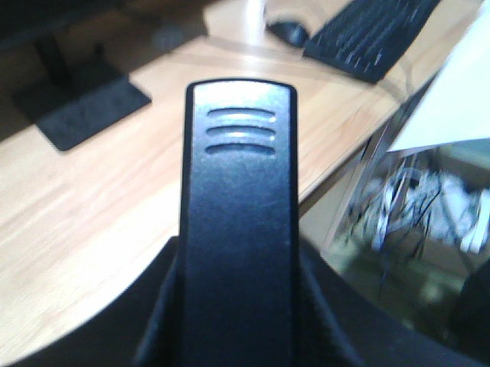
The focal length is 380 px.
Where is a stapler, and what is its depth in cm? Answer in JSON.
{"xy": [238, 207], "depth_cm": 9.6}
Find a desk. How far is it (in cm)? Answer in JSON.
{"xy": [84, 207], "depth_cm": 51.0}
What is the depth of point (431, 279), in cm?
121.2
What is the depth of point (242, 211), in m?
0.096
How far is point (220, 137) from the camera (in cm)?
10.4
